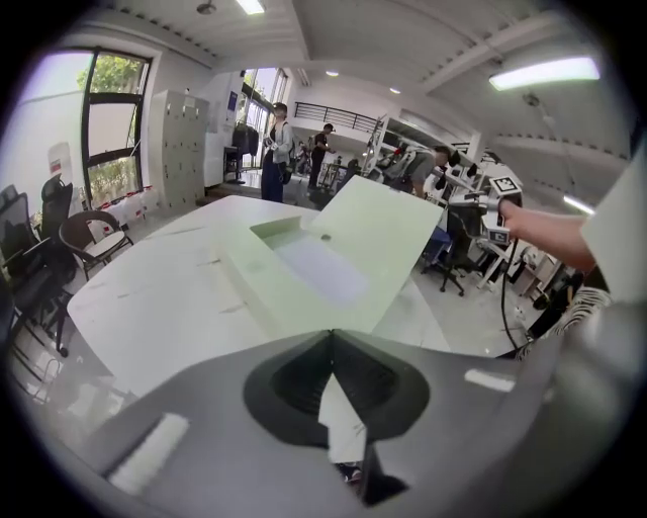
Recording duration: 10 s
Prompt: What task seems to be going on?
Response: A gripper seems to be handling a pale open box on a white table.

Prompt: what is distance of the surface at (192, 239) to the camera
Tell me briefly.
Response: I'd say 1 foot.

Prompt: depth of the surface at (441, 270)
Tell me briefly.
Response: The surface at (441, 270) sits about 7 feet away.

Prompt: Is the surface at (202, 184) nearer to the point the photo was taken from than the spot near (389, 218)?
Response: no

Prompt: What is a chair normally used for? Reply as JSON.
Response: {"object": "chair", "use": "sitting"}

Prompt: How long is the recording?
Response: The recording is 10 seconds long.

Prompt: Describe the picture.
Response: A fisheye view from a gripper shows a pale open box on a white table in a bright workspace, with chairs, lockers and several people around.

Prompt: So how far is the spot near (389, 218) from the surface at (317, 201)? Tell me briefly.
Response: I get 7 feet.

